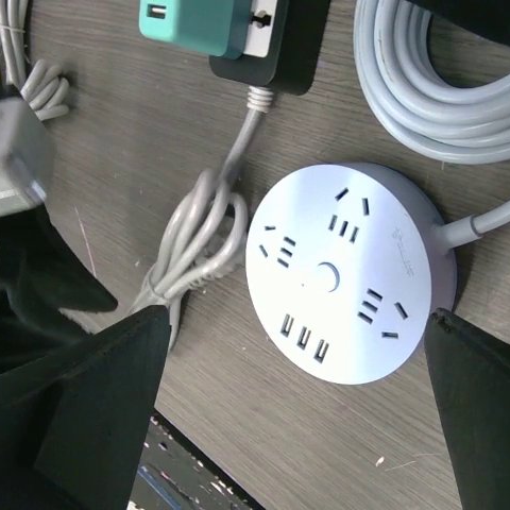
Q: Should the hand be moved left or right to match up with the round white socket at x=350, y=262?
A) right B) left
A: A) right
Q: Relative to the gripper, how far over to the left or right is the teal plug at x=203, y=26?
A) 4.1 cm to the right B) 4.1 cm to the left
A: B) 4.1 cm to the left
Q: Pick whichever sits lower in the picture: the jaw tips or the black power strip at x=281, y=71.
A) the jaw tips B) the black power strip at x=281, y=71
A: A) the jaw tips
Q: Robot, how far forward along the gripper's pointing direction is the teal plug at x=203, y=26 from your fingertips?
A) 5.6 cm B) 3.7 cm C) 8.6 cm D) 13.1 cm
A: D) 13.1 cm
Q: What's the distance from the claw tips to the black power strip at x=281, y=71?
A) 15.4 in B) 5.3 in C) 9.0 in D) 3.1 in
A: B) 5.3 in
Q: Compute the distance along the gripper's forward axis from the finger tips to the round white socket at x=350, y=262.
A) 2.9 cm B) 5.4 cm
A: B) 5.4 cm
